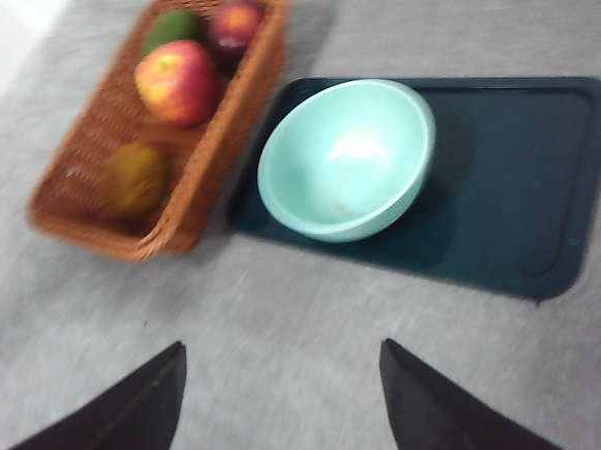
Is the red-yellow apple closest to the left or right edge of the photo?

left

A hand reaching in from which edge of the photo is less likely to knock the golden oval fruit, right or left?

right

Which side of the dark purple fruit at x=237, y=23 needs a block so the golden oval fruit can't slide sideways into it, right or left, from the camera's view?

left

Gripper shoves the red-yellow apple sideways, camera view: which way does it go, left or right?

left

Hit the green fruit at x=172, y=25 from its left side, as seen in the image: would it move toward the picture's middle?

yes

